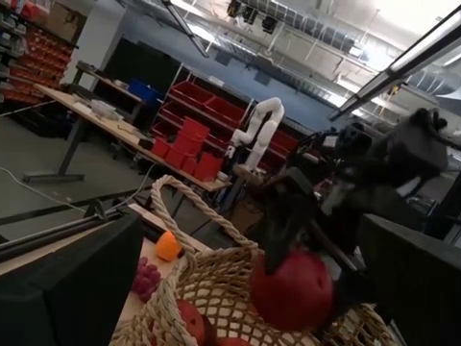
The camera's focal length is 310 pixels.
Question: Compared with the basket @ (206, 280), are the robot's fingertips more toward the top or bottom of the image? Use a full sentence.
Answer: The robot's fingertips are closer to the top edge than the basket @ (206, 280).

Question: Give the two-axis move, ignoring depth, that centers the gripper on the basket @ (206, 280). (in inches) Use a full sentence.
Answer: Aiming the tool tip at the basket @ (206, 280) without moving forward requires 1.5 inches left and 8.8 inches down.

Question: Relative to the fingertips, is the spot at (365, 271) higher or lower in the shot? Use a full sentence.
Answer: The spot at (365, 271) is lower in the shot.

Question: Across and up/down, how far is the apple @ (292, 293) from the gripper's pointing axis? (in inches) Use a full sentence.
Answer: The alignment correction needed for the apple @ (292, 293) in the end effector's frame is 2.0 inches right and 5.7 inches down.

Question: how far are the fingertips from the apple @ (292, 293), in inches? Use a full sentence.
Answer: The apple @ (292, 293) is located 8.1 inches from the end effector's fingertips.

